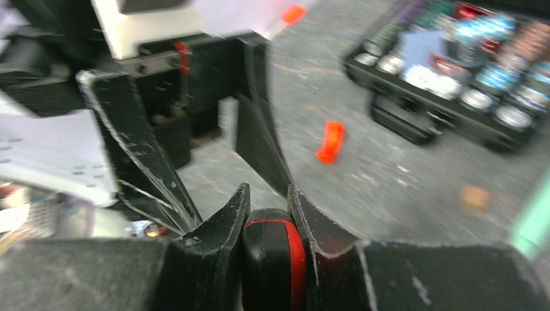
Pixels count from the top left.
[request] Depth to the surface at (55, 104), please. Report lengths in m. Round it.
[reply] 0.25 meters.
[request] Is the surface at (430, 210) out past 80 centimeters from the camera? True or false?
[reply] false
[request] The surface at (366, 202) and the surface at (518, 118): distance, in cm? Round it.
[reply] Around 24 centimeters.
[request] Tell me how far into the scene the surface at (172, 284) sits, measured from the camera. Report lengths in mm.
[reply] Its depth is about 32 millimeters.
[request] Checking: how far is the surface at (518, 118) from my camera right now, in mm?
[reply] It's about 384 millimeters away.
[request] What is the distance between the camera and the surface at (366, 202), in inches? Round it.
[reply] It's about 18 inches away.
